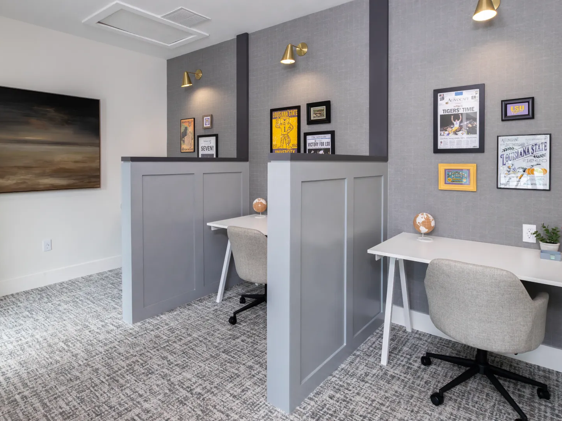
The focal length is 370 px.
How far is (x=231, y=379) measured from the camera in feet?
7.10

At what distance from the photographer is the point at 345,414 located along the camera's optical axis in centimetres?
187

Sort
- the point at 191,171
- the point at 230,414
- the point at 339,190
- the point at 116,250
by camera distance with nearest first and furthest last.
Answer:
the point at 230,414 → the point at 339,190 → the point at 191,171 → the point at 116,250

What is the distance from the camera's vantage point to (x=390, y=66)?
2.86 m

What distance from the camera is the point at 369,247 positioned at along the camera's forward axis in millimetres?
2643

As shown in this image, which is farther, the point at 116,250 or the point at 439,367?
the point at 116,250

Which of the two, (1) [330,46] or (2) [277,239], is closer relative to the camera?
(2) [277,239]

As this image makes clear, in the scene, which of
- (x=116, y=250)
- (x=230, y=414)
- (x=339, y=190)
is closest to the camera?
(x=230, y=414)

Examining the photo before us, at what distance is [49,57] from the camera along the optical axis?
3669mm

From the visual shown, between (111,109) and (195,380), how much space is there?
3.29m

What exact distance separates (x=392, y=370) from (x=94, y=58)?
13.7 ft

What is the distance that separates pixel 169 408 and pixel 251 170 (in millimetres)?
2458

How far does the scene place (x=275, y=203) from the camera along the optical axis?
6.17 ft

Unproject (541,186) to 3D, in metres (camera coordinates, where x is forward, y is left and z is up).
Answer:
(2.30, -1.61, 0.15)

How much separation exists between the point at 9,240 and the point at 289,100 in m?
2.98

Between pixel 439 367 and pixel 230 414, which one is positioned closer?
pixel 230 414

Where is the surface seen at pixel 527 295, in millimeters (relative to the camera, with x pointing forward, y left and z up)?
(1665, -1101, -379)

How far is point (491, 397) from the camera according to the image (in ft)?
6.54

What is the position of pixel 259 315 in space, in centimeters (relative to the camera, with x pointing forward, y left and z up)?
(307, 18, -87)

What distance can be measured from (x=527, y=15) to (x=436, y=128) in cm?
82

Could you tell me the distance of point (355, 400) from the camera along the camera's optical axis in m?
1.98

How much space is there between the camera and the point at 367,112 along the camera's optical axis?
9.88ft

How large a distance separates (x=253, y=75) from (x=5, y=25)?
2.29 m
